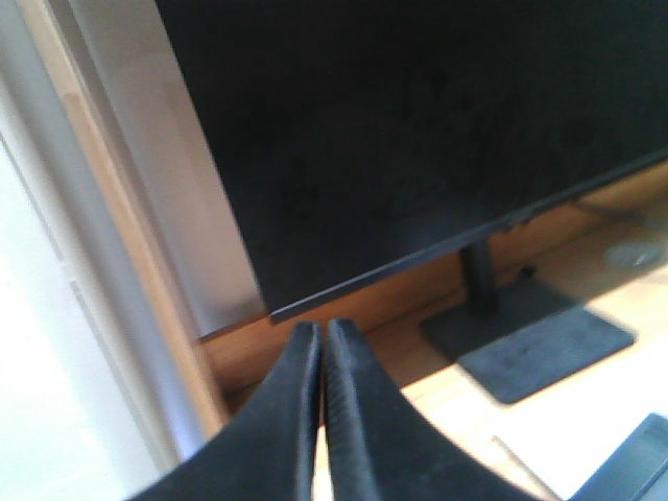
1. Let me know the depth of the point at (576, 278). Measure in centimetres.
67.7
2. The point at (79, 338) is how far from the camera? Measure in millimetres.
418
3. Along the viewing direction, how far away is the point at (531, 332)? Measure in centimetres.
59.1
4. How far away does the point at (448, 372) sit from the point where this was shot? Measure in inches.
22.8
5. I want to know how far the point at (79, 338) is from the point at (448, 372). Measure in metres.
0.378
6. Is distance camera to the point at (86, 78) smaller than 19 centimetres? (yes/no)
no
